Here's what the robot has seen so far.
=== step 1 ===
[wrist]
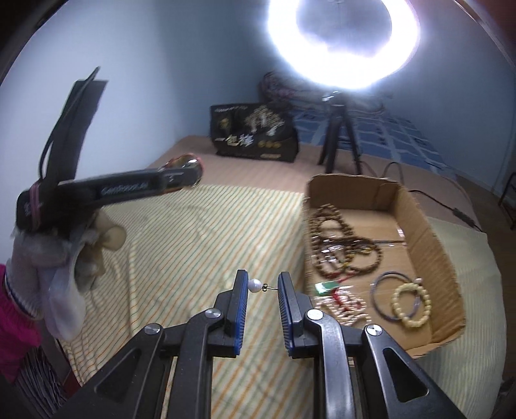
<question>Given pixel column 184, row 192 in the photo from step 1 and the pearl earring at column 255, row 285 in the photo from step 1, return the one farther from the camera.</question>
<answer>pixel column 184, row 192 in the photo from step 1</answer>
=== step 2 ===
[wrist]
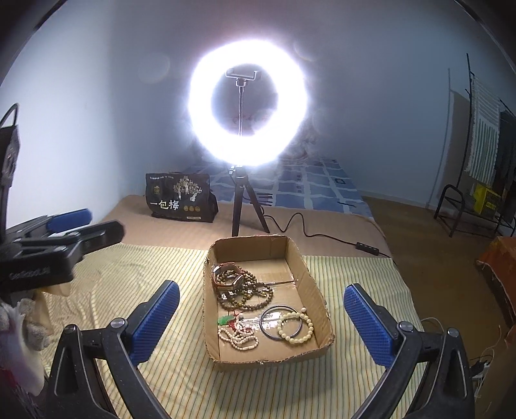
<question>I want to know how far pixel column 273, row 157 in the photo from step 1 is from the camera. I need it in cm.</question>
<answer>48.0</answer>
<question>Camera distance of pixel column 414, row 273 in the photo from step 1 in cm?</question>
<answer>21.0</answer>
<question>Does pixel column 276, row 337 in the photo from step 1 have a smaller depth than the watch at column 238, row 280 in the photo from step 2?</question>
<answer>yes</answer>
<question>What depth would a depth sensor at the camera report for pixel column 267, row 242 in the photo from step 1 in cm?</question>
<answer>28.7</answer>
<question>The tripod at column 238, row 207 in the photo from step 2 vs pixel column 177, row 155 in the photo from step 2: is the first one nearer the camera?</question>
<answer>yes</answer>
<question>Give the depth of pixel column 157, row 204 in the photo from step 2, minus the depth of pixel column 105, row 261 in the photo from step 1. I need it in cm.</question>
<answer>30.0</answer>
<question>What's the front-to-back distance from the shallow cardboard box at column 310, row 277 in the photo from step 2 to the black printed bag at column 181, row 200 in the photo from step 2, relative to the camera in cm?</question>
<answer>24.1</answer>
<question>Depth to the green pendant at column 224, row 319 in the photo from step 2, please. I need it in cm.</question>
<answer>30.6</answer>
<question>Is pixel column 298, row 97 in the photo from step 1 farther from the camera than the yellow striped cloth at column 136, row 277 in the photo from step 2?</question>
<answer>yes</answer>
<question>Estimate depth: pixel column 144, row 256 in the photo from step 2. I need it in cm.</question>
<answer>43.9</answer>
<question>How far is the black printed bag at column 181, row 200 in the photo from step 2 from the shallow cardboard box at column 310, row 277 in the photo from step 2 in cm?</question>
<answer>43.9</answer>
